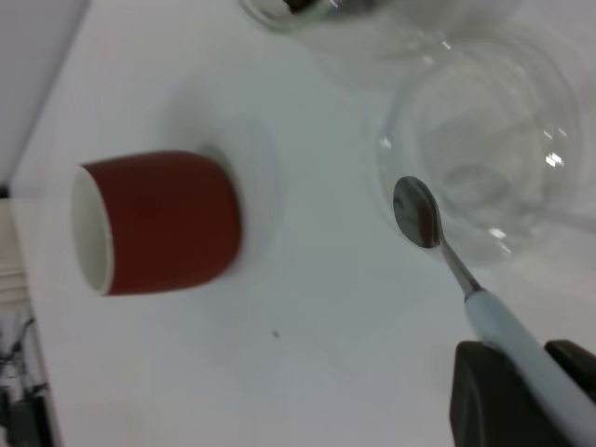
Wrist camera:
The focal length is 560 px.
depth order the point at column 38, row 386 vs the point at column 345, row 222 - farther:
point at column 38, row 386
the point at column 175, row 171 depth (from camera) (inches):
14.0
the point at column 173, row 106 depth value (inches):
17.0
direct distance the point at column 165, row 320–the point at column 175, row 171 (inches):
7.5
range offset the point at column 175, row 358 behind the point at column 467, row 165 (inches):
10.3
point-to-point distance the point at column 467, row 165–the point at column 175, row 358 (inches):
13.6
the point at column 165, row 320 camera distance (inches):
19.7
